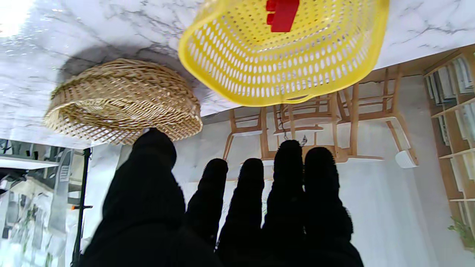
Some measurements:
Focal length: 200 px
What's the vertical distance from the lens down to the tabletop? 19 cm
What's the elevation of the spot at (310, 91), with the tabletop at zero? 7 cm
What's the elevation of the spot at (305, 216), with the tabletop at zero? 20 cm
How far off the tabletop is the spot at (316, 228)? 20 cm
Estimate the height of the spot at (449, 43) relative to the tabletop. 0 cm
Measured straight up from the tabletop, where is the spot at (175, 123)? 4 cm
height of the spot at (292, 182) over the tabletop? 18 cm
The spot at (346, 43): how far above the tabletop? 3 cm
